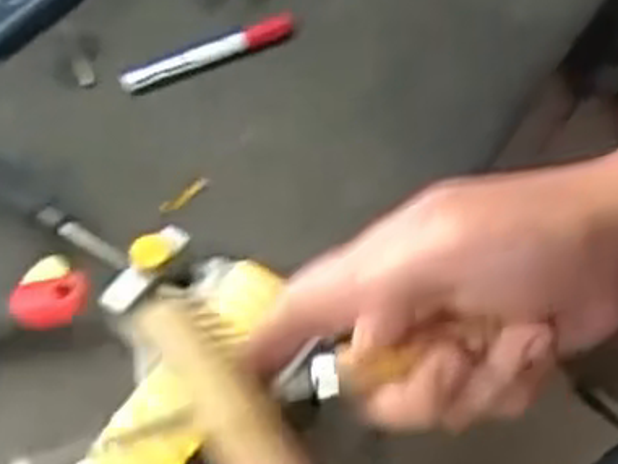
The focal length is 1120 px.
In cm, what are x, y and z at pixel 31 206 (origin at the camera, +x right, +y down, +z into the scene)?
(-19.0, -1.9, 81.1)

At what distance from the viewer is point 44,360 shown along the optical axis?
80.4 centimetres

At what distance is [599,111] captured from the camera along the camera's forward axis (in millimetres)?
1246

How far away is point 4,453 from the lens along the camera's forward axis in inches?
30.56

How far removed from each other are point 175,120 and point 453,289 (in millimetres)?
476

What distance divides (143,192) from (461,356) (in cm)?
45.1

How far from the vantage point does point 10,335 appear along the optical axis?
79.0 cm

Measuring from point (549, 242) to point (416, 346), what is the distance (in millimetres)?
70

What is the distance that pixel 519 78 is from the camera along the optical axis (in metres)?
0.914

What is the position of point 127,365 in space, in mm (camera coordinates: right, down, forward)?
(-126, 93, 818)

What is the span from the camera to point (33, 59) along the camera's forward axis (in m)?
0.893

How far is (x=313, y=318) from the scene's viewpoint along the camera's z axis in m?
0.435

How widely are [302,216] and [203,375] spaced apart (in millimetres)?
424

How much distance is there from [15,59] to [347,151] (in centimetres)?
26.5

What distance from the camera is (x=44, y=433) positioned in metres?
0.793

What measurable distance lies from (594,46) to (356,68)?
416mm

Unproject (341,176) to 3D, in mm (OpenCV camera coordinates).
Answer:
(26, -43, 863)

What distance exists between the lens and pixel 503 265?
40.3cm
